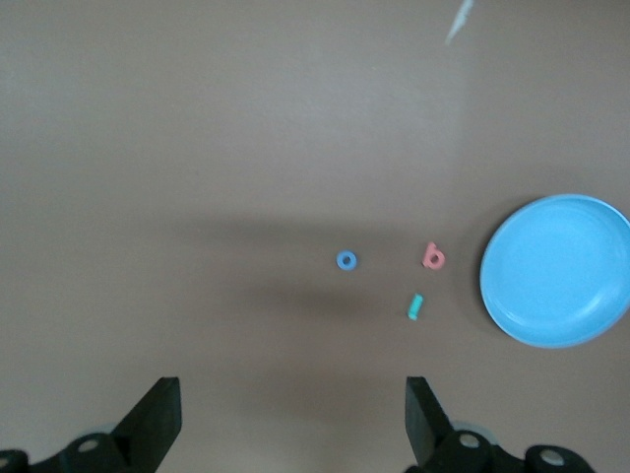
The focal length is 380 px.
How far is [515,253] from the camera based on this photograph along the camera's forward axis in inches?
19.21

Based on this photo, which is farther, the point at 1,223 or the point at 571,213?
the point at 1,223

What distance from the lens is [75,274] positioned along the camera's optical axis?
1.694ft

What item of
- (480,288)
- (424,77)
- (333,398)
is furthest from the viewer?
(333,398)

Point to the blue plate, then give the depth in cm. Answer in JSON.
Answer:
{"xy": [557, 271], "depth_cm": 49.1}

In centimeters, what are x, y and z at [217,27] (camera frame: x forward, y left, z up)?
(44.7, 11.9, 25.2)

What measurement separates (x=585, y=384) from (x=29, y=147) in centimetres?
80.9

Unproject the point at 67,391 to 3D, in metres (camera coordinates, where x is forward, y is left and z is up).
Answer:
(0.554, 0.368, -0.221)

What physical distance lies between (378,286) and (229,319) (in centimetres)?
20.7

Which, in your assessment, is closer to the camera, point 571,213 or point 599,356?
point 571,213

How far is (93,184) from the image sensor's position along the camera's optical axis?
49.0 cm

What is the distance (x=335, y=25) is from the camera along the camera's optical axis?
443mm

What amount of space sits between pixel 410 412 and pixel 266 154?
15.43 inches

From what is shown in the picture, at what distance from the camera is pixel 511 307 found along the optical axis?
501mm

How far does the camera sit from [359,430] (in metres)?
0.552

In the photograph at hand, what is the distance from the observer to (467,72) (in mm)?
450

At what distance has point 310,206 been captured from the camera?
1.604ft

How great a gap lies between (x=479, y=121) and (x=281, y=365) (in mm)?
411
